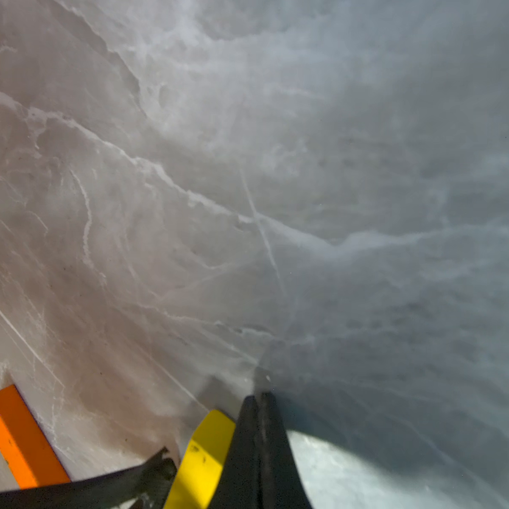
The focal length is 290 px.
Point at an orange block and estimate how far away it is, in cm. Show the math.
Pixel: (28, 453)
Endpoints: (2, 454), (41, 431)
Size in pixels = √((41 - 2)² + (454 - 431)²) = 45 px
Physical size ≈ 2.8 cm
Depth = focal length × physical size / size in pixels = 290 × 2.8 / 45 = 18.0 cm
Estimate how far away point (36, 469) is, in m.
0.175
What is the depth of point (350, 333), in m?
0.079
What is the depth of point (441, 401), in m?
0.071
